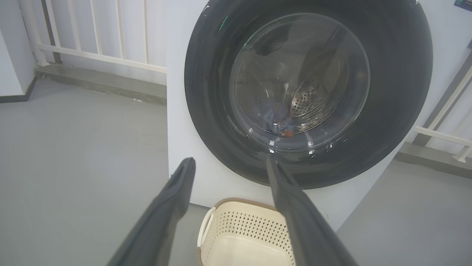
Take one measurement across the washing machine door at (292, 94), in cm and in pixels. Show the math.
Real size: about 47.4 cm
Edges: (186, 94), (426, 94)
Size in pixels = 426 - 186 = 240 px
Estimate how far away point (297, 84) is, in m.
0.41
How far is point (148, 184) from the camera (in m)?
0.70
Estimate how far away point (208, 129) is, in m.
0.44
